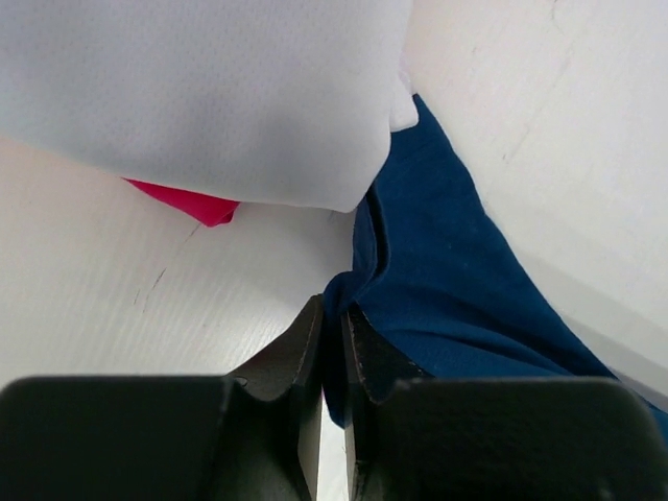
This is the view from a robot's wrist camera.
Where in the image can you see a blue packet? I can't answer that: there isn't a blue packet in the photo.
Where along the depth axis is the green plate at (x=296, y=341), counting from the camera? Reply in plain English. I can't see the green plate here.
